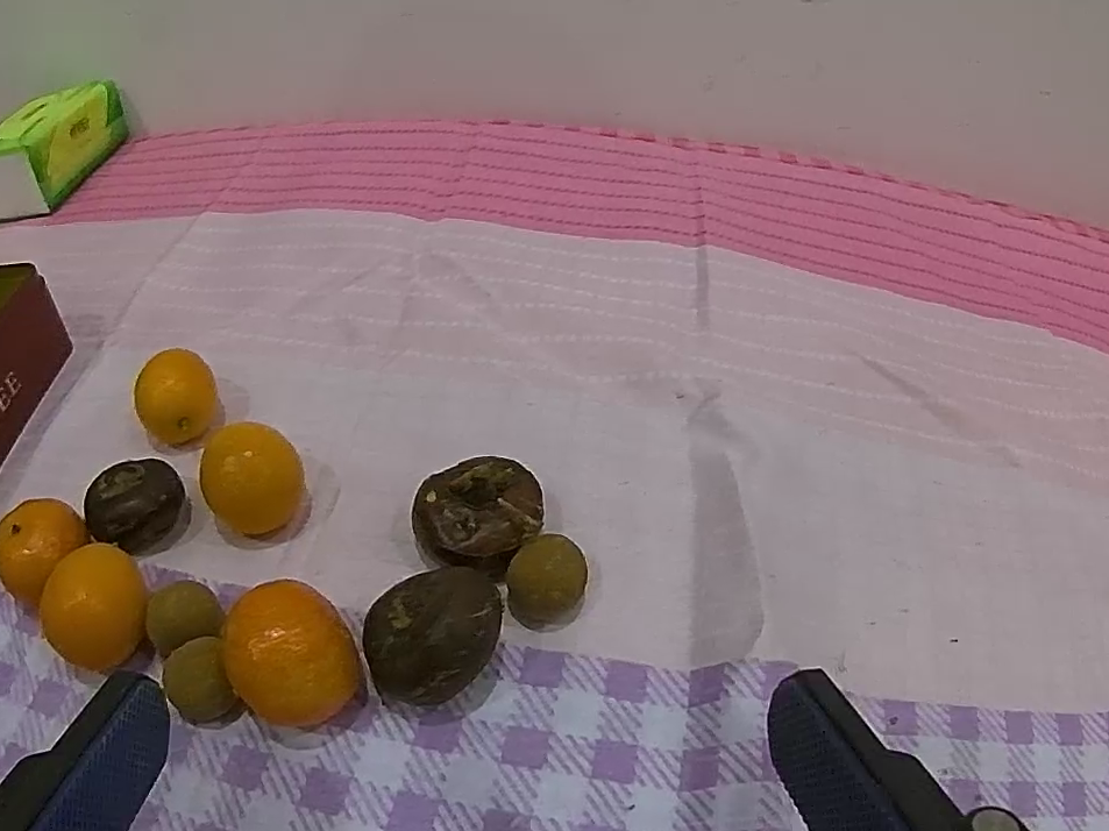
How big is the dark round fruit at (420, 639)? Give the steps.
Actual size: about 3.9 cm
Edges: (364, 654), (501, 620)
Size in pixels = sqrt((501 - 364)^2 + (654 - 620)^2) = 141 px
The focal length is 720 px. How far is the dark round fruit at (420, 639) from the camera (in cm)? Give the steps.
Distance from the camera = focal length * actual size / size in pixels = 720 * 3.9 / 141 = 19.9 cm
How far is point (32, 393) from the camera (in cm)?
29.7
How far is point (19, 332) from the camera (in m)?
0.283
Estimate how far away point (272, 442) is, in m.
0.237
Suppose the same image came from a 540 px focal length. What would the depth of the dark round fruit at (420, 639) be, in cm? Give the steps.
Distance from the camera = focal length * actual size / size in pixels = 540 * 3.9 / 141 = 14.9 cm
